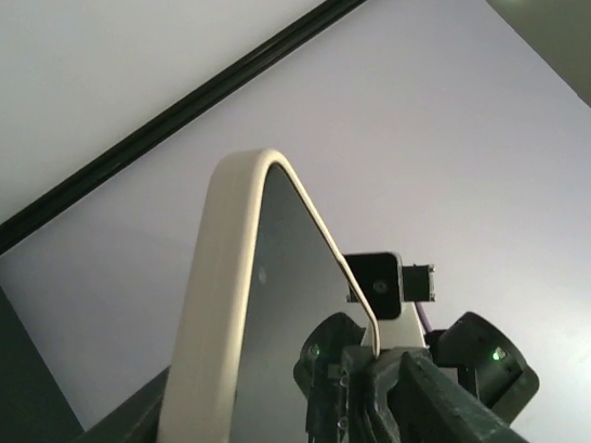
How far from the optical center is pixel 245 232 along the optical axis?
7.6cm

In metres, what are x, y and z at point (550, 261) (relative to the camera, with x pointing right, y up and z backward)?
(0.397, -0.062, -0.653)

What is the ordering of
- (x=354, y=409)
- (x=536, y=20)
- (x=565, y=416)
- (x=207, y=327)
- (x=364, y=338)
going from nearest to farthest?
(x=207, y=327)
(x=354, y=409)
(x=364, y=338)
(x=565, y=416)
(x=536, y=20)

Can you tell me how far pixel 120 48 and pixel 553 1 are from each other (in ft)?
2.08

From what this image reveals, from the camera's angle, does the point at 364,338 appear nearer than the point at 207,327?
No

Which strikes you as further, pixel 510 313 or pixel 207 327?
pixel 510 313

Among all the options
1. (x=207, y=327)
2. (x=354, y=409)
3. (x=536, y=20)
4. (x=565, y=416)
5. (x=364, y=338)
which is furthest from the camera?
(x=536, y=20)

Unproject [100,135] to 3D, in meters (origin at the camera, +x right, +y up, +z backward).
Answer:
(-0.304, 0.133, -0.664)

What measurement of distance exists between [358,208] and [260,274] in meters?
0.62

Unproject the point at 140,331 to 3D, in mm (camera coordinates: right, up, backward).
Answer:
(-243, -173, -661)

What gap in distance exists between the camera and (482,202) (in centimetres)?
67.9

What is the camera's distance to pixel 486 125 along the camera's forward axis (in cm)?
70.8

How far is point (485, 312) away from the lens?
0.64m

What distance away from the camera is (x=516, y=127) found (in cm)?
70.4

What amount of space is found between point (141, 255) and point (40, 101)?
26.5cm

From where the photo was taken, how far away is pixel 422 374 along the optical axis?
8.1 centimetres

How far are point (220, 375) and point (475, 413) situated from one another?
41mm

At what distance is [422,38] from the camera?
74.7cm

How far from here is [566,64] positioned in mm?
696

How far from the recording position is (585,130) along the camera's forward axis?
2.289 ft

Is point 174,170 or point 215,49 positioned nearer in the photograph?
point 215,49

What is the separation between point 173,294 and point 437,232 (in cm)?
43.0

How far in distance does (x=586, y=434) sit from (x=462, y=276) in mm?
280
